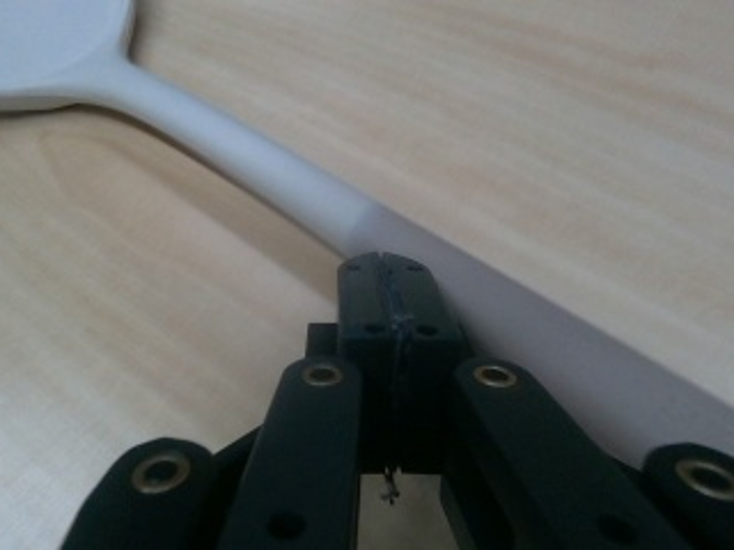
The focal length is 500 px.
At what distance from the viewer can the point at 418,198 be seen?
137 mm

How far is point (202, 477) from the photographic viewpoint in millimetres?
56

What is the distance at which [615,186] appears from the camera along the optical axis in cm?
14.0

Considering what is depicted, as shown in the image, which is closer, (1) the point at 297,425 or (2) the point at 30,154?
(1) the point at 297,425

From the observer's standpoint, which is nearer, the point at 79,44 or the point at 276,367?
the point at 276,367

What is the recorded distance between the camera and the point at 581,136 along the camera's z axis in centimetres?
15.0

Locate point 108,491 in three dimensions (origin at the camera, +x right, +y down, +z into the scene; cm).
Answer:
(-2.9, 2.4, 5.3)

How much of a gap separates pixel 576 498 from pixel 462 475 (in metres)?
0.024

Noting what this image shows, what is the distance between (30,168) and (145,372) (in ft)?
0.262

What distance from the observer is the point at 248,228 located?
0.131 m

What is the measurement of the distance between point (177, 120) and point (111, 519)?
0.388 feet

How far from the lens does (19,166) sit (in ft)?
0.465

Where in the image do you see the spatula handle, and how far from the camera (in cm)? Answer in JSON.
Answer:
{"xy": [235, 147], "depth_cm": 13.5}

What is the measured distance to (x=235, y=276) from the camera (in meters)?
0.124

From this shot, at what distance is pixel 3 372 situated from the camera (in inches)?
4.32

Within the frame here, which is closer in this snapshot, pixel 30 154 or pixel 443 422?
pixel 443 422

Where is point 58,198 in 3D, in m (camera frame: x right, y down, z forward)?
(-0.088, -0.022, 0.135)

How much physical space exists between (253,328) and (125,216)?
0.169 ft
